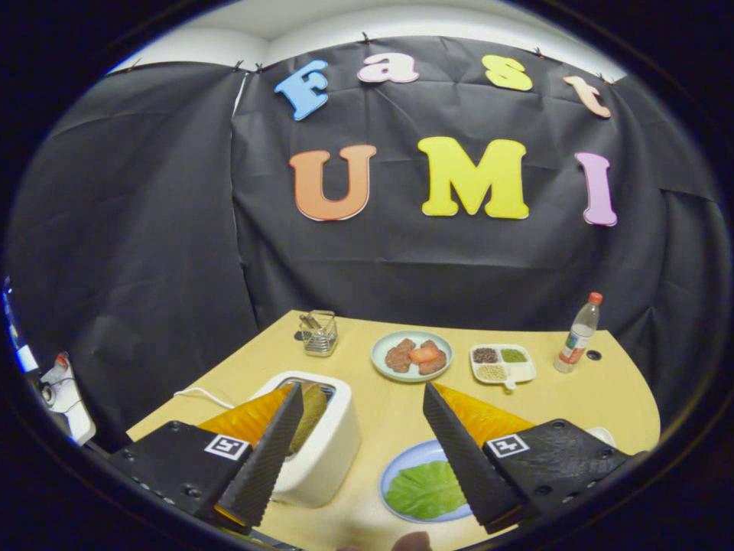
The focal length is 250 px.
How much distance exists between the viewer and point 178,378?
0.630m

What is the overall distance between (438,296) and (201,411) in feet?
2.574

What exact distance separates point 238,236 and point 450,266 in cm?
82.0

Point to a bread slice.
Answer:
(313, 409)

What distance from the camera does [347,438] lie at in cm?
24.9

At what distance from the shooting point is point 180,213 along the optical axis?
25.71 inches

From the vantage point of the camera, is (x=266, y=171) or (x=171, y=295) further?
(x=266, y=171)

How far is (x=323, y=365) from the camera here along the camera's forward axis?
0.556 metres

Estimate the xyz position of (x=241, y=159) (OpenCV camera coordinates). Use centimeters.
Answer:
(-51.4, -54.5, 79.9)

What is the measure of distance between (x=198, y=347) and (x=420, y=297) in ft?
2.836

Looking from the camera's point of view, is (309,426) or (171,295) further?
(171,295)

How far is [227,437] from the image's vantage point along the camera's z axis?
6.5 centimetres

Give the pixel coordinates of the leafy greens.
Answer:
(427, 490)

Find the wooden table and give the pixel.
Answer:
(563,398)

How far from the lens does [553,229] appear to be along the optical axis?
620mm

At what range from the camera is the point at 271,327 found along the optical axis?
0.744 meters

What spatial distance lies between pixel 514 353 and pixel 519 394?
0.148m

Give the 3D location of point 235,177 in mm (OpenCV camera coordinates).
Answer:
(-539, -462, 822)

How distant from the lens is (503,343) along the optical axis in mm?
559

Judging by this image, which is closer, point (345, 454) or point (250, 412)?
point (250, 412)
